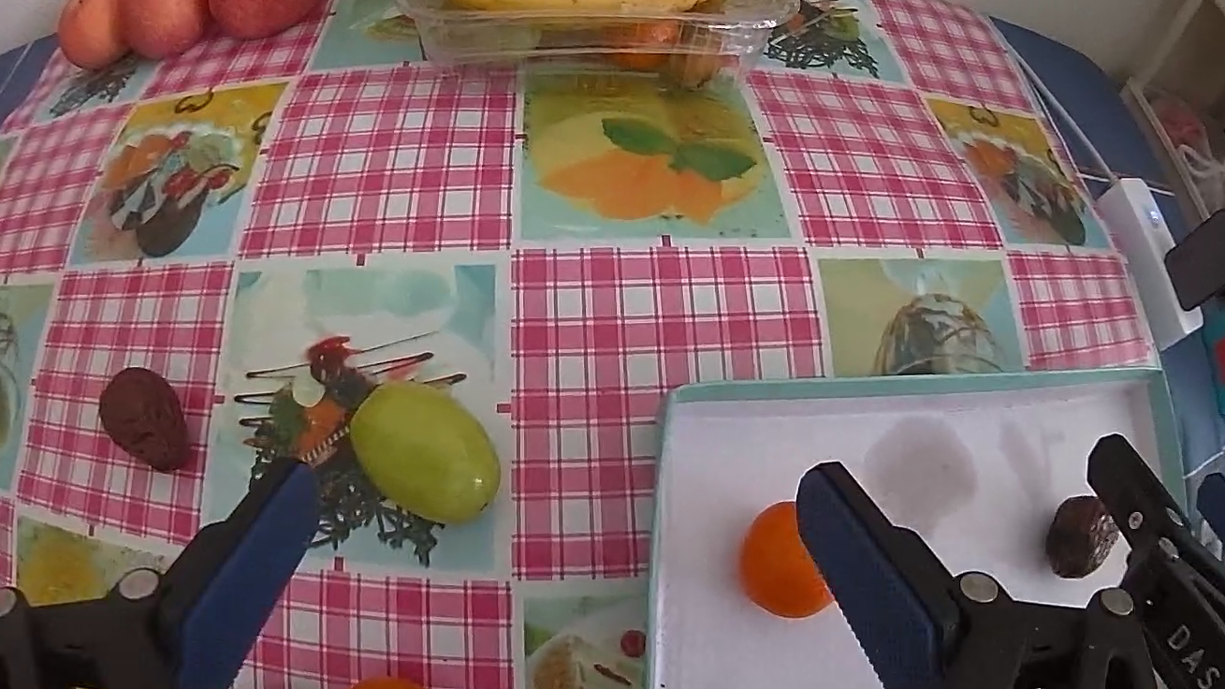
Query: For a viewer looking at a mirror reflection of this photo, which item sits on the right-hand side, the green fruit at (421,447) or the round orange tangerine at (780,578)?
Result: the green fruit
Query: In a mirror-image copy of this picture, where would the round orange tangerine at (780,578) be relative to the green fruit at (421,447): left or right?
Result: left
